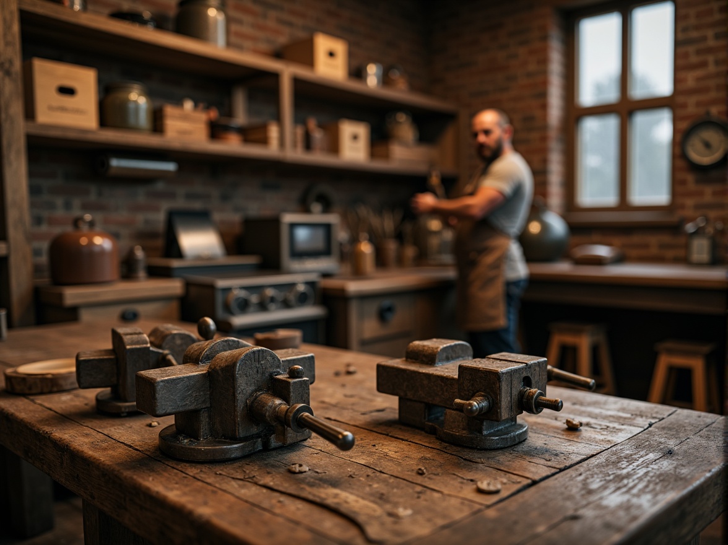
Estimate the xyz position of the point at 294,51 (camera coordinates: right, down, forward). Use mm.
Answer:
(-437, -1388, 3938)

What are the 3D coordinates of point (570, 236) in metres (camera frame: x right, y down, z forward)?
(1.50, -0.26, 4.57)

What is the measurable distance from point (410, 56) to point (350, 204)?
1.48 meters

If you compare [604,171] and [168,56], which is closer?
[168,56]

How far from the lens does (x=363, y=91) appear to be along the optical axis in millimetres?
4051

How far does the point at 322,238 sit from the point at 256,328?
845 millimetres

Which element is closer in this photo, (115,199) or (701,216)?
(115,199)

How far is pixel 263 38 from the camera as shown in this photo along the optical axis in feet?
13.2

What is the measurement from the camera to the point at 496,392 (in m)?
0.95

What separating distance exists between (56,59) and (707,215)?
3805 mm

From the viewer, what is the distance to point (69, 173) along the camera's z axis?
10.2 ft

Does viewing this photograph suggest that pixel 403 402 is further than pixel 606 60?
No

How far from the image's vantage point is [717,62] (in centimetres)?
389

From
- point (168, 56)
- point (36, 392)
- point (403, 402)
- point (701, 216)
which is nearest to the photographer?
point (403, 402)

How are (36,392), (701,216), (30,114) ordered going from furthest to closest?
1. (701,216)
2. (30,114)
3. (36,392)

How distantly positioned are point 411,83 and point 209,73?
2.06 meters

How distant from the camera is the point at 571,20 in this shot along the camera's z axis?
4.64m

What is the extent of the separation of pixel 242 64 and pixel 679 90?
2.76 m

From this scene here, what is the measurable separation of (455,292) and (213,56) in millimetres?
1843

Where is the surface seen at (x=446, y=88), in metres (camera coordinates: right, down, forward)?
(0.68, -1.52, 5.18)

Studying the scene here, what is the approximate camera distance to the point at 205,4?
10.6 feet

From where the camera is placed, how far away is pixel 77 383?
1.38m

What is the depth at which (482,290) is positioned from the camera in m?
3.16
